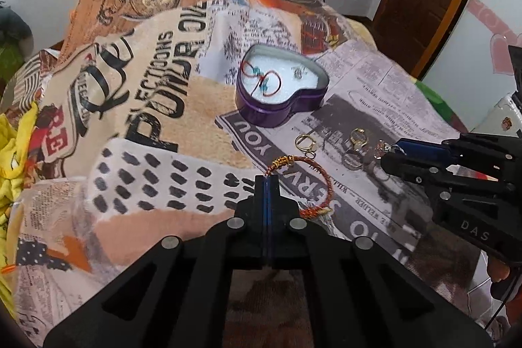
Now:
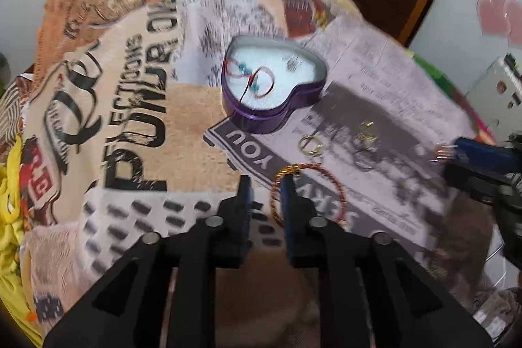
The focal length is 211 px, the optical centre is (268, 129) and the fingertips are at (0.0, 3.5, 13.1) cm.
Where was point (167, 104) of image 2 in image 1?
[188, 90]
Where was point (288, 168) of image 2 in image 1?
[283, 158]
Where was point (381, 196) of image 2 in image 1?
[365, 192]
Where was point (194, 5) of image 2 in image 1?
[222, 13]
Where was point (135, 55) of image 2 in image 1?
[165, 48]
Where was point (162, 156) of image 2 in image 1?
[178, 126]
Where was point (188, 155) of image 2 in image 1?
[199, 131]
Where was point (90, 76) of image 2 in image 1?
[121, 58]
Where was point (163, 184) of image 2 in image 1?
[175, 146]
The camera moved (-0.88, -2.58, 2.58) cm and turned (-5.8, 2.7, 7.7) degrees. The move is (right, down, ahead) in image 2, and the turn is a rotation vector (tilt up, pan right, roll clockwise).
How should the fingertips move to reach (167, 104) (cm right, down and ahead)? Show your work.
Same point in image 1: (188, 90)
Lens distortion: small
Corrected for the turn = (188, 90) rotated by (5.8, -2.7, -7.7) degrees = (168, 79)
Shift in y = 79 − 104 = -25 px
Pixels from centre = 79 − 129 = -50 px
Depth = (focal length × move down − pixels from centre × move ahead) ÷ shift = (211 × (-2.58) − (-50) × 2.58) ÷ (-25) = (-544.38 − (-129)) ÷ (-25) = -415.38 ÷ (-25) = 16.6 cm
Right of the camera ≈ -8.7 cm
Down from the camera ≈ -2.1 cm
From the fingertips = (right, down, depth) − fingertips = (-8.7, -2.1, 16.6) − (0.0, 3.5, 13.1) = (-8.7, -5.6, 3.5) cm
Is that point where the fingertips would close? no
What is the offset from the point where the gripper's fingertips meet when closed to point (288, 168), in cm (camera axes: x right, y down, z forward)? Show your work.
Same point in image 1: (283, 158)
Lens distortion: small
Corrected for the turn = (283, 158) rotated by (5.8, -2.7, -7.7) degrees = (275, 135)
Shift in y = 135 − 168 = -33 px
Pixels from centre = 135 − 129 = 6 px
Depth = (focal length × move down − pixels from centre × move ahead) ÷ shift = (211 × (-2.58) − 6 × 2.58) ÷ (-33) = (-544.38 − 15.48) ÷ (-33) = -559.86 ÷ (-33) = 17.0 cm
Right of the camera ≈ 1.6 cm
Down from the camera ≈ 3.3 cm
From the fingertips = (right, down, depth) − fingertips = (1.6, 3.3, 17.0) − (0.0, 3.5, 13.1) = (1.6, -0.2, 3.9) cm
Is that point where the fingertips would close? no
